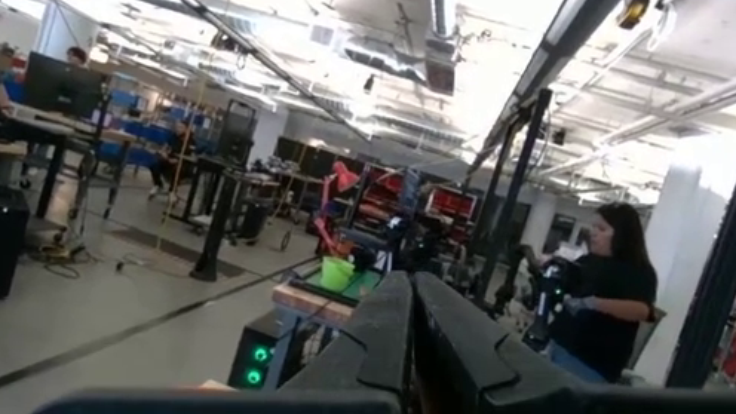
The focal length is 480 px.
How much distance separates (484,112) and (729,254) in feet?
16.758

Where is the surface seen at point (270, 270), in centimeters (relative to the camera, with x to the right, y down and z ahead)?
(-105.4, 69.3, 520.9)

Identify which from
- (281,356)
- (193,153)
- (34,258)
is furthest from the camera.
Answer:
(193,153)

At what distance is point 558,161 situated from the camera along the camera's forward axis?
5.465 m

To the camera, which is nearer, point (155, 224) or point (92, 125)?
point (92, 125)

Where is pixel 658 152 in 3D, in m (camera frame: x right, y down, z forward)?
(3.104, -0.586, 5.092)

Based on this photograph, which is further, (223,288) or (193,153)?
(193,153)

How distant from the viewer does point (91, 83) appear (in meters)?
3.909

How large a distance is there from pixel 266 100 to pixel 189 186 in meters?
1.401

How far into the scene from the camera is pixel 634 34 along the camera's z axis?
3447 mm

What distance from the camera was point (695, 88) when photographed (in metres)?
4.160

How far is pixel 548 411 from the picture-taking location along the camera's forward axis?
0.148ft

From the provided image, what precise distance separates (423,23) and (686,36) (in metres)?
2.357

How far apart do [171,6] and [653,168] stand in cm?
567.1

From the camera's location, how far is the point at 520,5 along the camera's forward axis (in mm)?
3801

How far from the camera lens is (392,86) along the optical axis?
5707 millimetres

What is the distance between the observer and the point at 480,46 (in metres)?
4.804

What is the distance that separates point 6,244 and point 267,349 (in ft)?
6.042

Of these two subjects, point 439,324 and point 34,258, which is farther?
point 34,258

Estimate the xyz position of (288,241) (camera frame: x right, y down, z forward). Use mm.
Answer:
(-1050, 454, 6366)

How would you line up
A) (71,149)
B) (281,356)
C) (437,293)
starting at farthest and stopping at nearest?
1. (71,149)
2. (281,356)
3. (437,293)

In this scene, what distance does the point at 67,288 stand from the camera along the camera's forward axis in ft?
10.803

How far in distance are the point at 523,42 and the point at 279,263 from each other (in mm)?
3472
